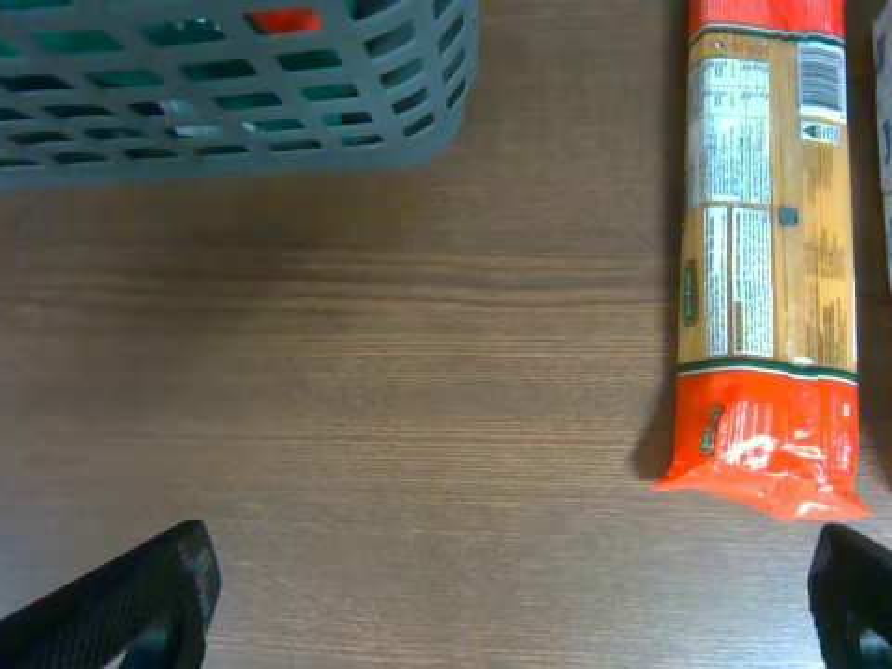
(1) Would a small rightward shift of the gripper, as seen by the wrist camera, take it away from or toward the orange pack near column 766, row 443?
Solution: Toward
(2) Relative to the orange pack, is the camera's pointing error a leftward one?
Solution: Yes
